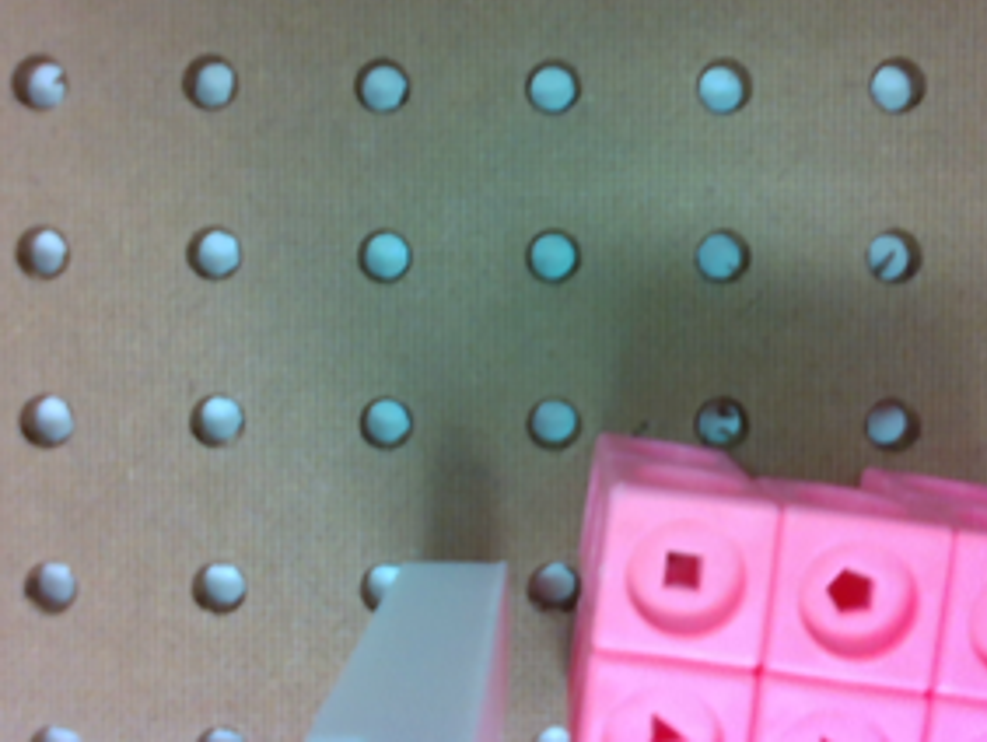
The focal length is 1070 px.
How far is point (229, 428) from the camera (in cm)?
16.3
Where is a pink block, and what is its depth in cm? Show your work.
Position in the image: (862, 575)
Opposite edges: (776, 575), (943, 598)
Size in pixels = √((943 - 776)² + (598 - 575)²) = 169 px
True size ≈ 1.9 cm
Depth = focal length × true size / size in pixels = 1070 × 1.9 / 169 = 12.0 cm
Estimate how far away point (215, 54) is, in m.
0.159
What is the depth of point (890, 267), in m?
0.163
